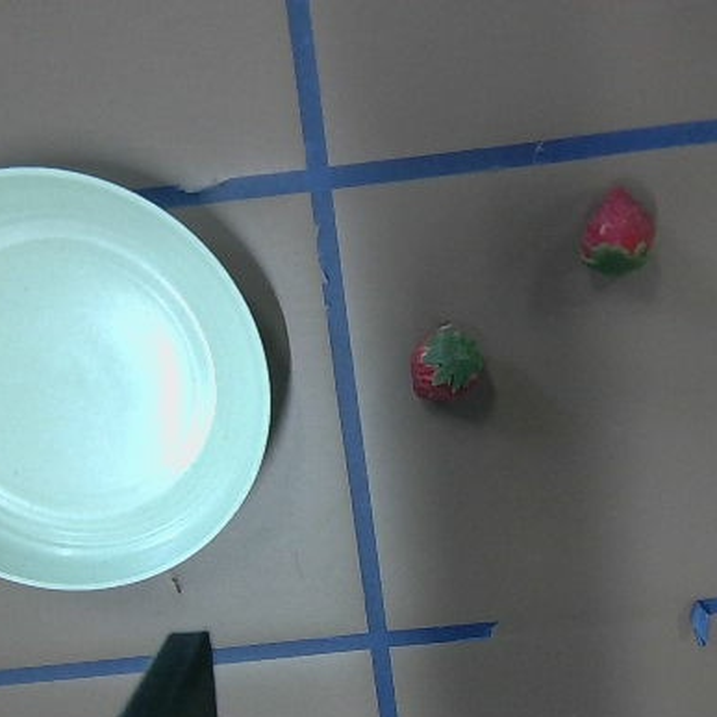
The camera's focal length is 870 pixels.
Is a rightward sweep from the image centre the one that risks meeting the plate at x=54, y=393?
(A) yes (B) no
B
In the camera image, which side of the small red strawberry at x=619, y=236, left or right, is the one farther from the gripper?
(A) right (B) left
A
